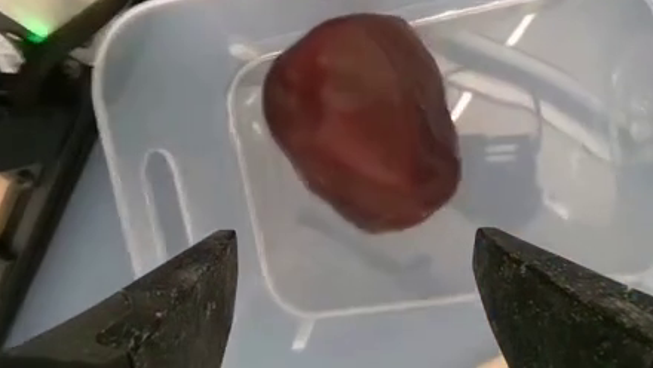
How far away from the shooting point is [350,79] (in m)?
0.134

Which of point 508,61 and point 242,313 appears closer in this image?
point 508,61

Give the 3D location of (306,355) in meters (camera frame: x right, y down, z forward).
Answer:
(-0.009, 0.078, 0.222)

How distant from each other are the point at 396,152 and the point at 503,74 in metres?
0.076

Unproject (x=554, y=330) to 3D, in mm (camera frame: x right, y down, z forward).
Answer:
(37, 24, 79)

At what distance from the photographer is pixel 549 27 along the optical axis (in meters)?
0.180

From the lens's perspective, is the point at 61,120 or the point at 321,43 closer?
the point at 321,43

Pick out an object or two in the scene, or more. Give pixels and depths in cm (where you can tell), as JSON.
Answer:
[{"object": "small dark-red fruit", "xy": [364, 122], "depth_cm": 13.6}, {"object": "clear square plastic tub", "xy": [520, 178]}]

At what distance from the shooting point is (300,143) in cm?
14.5

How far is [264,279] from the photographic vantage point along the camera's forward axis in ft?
0.717

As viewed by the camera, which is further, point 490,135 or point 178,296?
point 490,135

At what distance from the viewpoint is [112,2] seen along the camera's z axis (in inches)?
7.11

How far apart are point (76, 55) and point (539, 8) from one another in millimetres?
186

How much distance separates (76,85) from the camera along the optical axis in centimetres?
19.1

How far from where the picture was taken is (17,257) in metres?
0.217

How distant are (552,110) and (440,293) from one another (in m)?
0.087

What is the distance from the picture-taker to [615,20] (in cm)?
17.6

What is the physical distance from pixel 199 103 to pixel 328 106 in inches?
3.48
